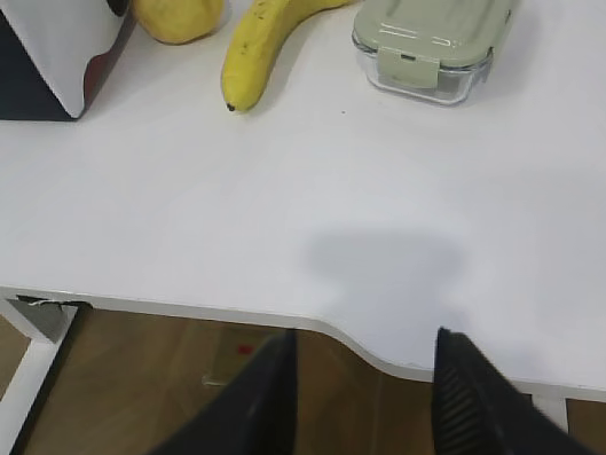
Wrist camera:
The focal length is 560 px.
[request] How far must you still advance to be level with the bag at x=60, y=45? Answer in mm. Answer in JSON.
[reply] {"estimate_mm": 327}
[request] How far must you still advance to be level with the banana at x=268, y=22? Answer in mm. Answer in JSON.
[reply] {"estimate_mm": 378}
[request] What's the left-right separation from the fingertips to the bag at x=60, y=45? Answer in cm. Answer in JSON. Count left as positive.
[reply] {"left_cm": 20.6}
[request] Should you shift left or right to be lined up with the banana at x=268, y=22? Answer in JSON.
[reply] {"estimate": "left"}
